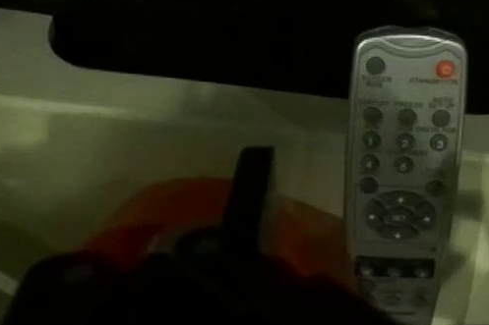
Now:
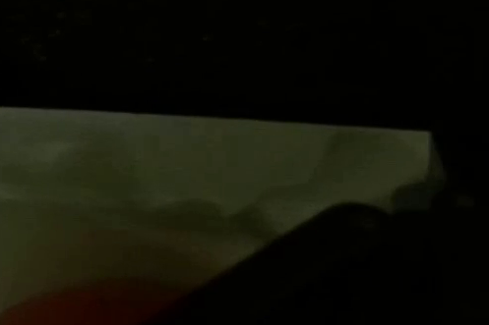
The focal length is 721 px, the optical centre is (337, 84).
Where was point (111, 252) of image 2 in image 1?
[209, 159]
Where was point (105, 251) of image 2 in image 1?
[205, 158]
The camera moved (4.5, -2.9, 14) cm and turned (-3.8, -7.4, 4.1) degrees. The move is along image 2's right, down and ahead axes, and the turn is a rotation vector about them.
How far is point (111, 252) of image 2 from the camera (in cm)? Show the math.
Same point in image 1: (209, 159)
Lens distortion: small
Without the rotation = (209, 159) rotated by (3.8, 7.4, -4.1) degrees = (308, 116)
Disparity in x = 308 - 111 = 197 px
Pixels from centre = 308 - 337 = -29 px
Depth = (focal length × move right - pixels from centre × move ahead) / disparity = (721 × 4.5 - (-29) × 14) / 197 = (3244.5 - (-406)) / 197 = 3650.5 / 197 = 18.5 cm
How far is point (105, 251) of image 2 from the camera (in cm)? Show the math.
Same point in image 1: (205, 158)
Lens distortion: small
Without the rotation = (205, 158) rotated by (3.8, 7.4, -4.1) degrees = (304, 115)
Disparity in x = 304 - 105 = 199 px
Pixels from centre = 304 - 337 = -33 px
Depth = (focal length × move right - pixels from centre × move ahead) / disparity = (721 × 4.5 - (-33) × 14) / 199 = (3244.5 - (-462)) / 199 = 3706.5 / 199 = 18.6 cm
